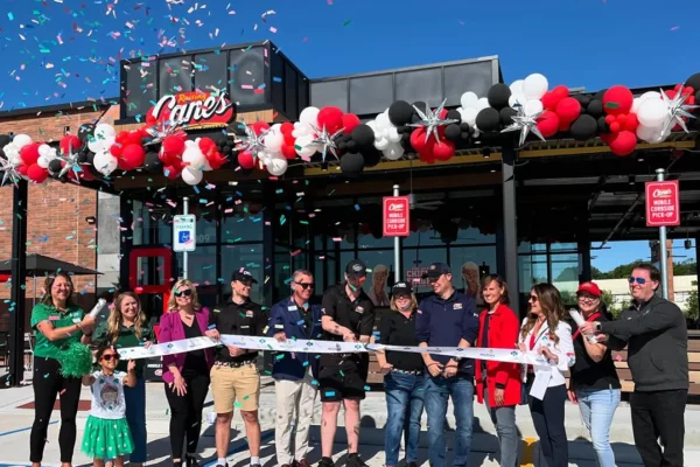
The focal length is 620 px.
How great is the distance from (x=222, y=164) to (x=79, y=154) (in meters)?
2.45

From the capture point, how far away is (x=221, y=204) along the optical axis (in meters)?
14.0

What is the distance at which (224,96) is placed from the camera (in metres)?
12.7

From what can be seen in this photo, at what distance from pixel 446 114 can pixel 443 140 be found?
12.9 inches

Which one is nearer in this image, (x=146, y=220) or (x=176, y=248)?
(x=176, y=248)

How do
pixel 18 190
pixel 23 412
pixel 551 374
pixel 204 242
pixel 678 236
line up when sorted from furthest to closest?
1. pixel 678 236
2. pixel 204 242
3. pixel 18 190
4. pixel 23 412
5. pixel 551 374

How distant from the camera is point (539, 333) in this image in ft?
17.2

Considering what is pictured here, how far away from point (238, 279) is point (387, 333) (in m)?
1.50

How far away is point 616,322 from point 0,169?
32.0 ft

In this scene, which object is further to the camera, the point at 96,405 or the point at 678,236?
the point at 678,236

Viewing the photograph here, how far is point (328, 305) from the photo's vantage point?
19.6 feet

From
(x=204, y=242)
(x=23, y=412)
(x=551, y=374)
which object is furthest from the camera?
(x=204, y=242)

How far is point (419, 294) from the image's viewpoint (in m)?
14.0

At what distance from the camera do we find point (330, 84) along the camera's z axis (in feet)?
52.5

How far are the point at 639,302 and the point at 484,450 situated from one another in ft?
8.73

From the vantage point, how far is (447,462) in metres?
6.30

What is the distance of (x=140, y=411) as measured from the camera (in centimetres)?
598

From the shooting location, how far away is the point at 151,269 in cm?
1430

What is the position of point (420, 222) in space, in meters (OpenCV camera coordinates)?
(1.63, -0.26, 14.30)

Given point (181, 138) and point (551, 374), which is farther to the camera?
point (181, 138)

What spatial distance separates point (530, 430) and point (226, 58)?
1030cm

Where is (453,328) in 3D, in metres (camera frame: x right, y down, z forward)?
(0.92, 0.85, 5.55)

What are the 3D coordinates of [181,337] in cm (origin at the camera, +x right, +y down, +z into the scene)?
(-158, 98, 580)
